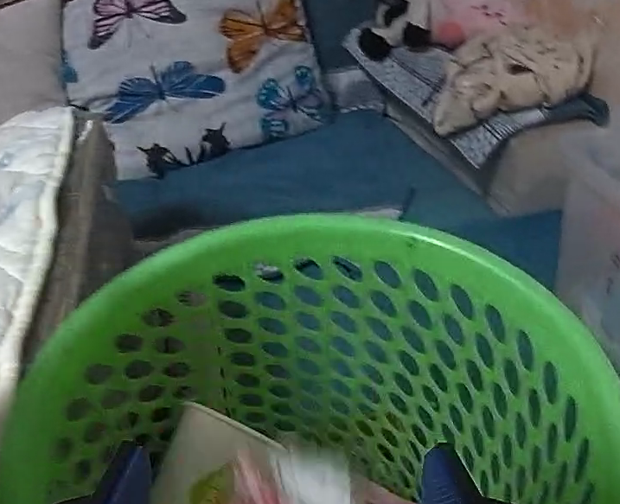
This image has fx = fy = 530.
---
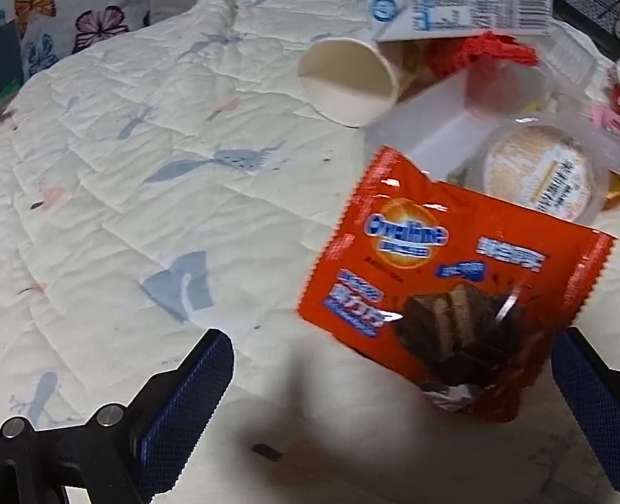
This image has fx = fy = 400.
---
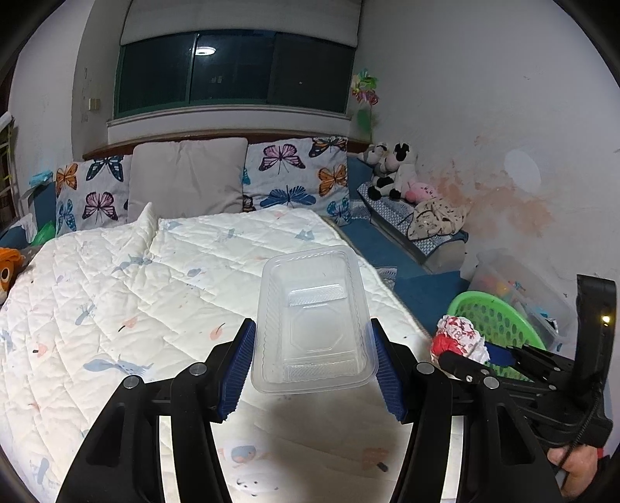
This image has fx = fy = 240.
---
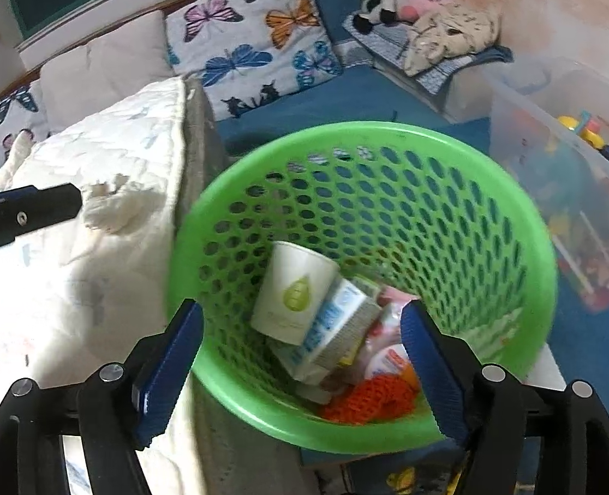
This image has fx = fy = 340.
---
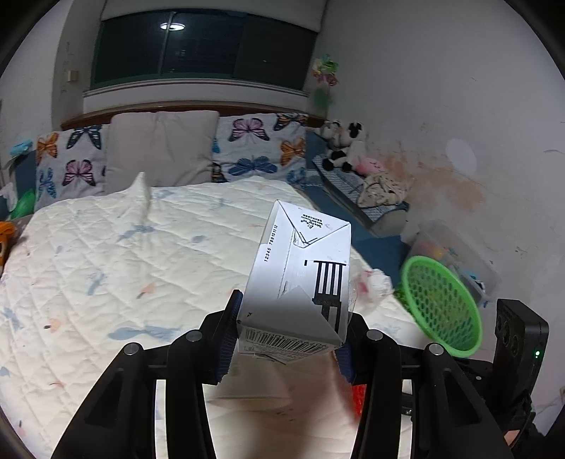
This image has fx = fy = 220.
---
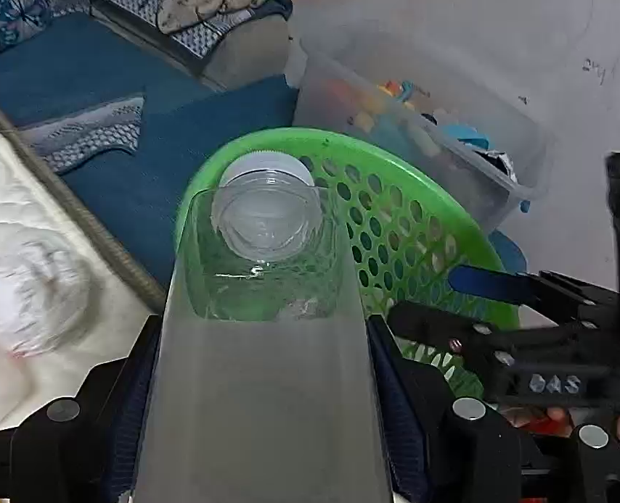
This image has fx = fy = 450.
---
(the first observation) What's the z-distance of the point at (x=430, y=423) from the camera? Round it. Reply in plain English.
Its depth is about 13 inches.

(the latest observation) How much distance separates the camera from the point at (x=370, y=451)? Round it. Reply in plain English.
Around 3 inches.

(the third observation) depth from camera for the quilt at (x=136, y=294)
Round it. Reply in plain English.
It's 11 inches away.

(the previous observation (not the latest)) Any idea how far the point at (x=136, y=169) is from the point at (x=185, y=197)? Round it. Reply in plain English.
Best guess: 26 inches.

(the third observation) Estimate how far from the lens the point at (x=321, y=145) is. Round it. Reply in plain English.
It's roughly 43 inches from the lens.

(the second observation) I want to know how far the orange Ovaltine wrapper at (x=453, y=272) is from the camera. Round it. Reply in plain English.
6 inches.

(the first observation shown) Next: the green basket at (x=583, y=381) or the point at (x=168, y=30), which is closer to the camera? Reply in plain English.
The green basket at (x=583, y=381) is closest.

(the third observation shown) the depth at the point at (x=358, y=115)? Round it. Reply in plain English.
The camera is 57 inches from the point at (x=358, y=115).

